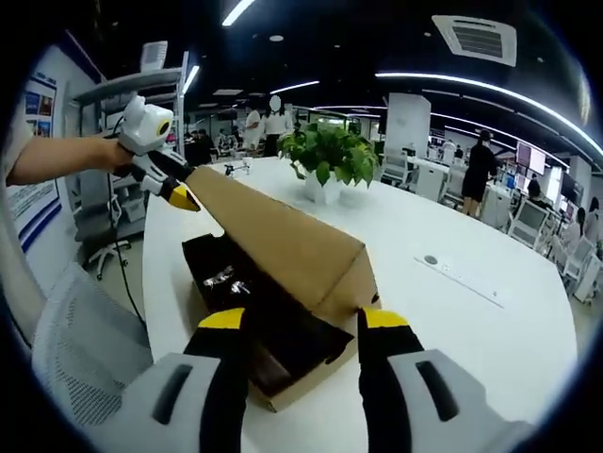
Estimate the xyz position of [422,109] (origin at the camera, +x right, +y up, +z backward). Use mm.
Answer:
(3313, 3147, -4067)

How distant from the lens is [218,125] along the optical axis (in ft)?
18.595

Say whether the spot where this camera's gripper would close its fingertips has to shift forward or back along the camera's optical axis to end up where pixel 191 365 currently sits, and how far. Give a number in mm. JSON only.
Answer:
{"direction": "back", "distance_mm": 76}

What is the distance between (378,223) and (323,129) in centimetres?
35.0

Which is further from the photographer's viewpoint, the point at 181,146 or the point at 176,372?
the point at 181,146

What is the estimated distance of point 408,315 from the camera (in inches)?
11.26

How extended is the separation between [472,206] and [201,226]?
2.902m

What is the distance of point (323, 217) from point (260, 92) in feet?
21.295

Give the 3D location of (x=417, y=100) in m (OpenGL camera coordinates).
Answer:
(3.124, 3.319, -3.942)

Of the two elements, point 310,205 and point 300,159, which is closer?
point 300,159

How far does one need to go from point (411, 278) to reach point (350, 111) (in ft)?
20.753

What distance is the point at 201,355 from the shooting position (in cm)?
6.0

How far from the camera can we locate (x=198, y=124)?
5323mm

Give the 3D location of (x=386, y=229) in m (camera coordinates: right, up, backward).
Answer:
(0.260, -0.020, -0.575)

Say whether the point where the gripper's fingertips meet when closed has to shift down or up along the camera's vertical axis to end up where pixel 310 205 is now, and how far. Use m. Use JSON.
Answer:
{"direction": "up", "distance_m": 0.121}

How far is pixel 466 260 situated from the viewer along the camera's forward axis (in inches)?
16.47

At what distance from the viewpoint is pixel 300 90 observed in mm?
5346

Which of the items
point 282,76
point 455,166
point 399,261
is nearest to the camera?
point 399,261

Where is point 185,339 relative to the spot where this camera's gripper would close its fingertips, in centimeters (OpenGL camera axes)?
(-19.0, -12.1, -9.8)

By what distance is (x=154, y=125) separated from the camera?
0.640 feet

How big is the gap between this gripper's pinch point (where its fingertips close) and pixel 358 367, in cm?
17.5

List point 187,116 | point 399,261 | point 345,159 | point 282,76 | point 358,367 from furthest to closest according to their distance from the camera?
point 187,116
point 282,76
point 345,159
point 399,261
point 358,367

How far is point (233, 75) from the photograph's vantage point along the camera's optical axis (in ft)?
13.041

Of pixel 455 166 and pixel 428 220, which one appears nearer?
pixel 428 220

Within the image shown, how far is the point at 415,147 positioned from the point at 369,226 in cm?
531.3

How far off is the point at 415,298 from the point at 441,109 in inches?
255.56

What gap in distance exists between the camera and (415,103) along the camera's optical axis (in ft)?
13.186
